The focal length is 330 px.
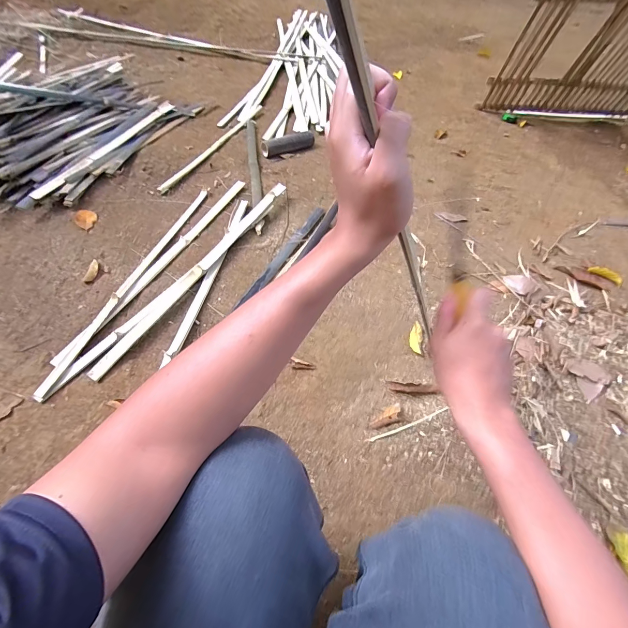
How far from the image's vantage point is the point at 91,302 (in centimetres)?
98.6

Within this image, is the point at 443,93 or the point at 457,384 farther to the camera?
the point at 443,93

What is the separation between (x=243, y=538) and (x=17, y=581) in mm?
132

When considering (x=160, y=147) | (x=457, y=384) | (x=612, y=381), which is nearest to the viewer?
(x=457, y=384)

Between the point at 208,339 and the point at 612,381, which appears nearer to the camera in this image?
the point at 208,339

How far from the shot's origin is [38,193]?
47.68 inches

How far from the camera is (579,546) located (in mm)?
244

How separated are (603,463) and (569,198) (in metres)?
1.242

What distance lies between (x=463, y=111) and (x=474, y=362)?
235.8 cm

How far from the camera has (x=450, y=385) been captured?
339 millimetres

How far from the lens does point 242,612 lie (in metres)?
0.246

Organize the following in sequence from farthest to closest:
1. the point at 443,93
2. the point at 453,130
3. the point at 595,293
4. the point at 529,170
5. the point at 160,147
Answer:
the point at 443,93 > the point at 453,130 > the point at 529,170 > the point at 160,147 > the point at 595,293

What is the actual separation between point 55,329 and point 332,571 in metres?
0.997

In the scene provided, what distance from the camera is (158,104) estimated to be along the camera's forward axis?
68.23 inches

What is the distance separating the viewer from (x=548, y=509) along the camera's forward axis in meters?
0.260

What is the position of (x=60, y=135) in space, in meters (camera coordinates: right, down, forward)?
(-1.078, -0.757, 1.396)

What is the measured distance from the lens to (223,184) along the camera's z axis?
54.37 inches

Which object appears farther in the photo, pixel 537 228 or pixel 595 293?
pixel 537 228

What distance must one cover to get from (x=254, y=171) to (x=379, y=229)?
132.8 centimetres

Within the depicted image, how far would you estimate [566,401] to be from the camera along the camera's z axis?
33.13 inches

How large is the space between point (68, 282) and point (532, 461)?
123.8 cm

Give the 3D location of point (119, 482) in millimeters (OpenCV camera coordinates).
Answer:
(-137, 119, 232)

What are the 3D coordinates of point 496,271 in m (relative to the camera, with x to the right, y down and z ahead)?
(0.621, -0.144, 1.119)
